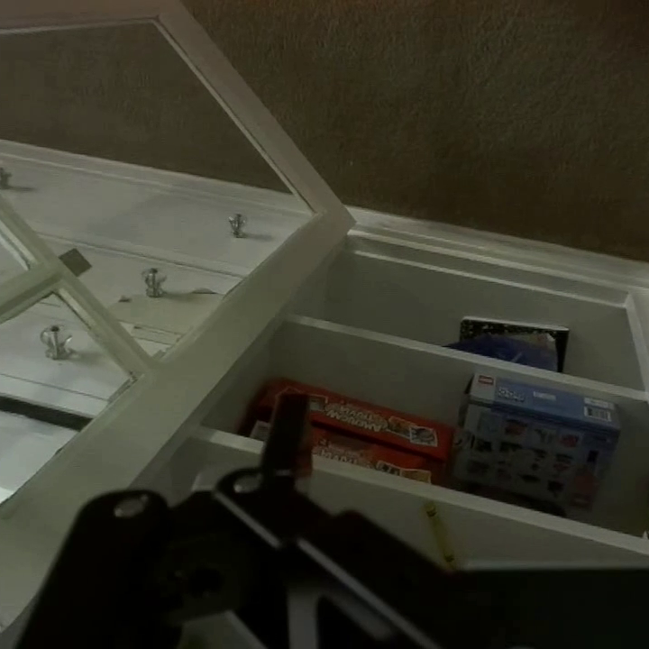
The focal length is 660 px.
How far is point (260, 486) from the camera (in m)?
0.12
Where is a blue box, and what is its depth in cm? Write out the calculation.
Location: (535, 444)
Edges: (462, 422), (610, 460)
Apparent span = sqrt((610 - 462)**2 + (460 - 422)**2) = 153 px
Real span ~ 19.3 cm
Distance = focal length * real span / apparent span = 660 * 19.3 / 153 = 83.3 cm
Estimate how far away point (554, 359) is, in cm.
115.3
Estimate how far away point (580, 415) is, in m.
0.84
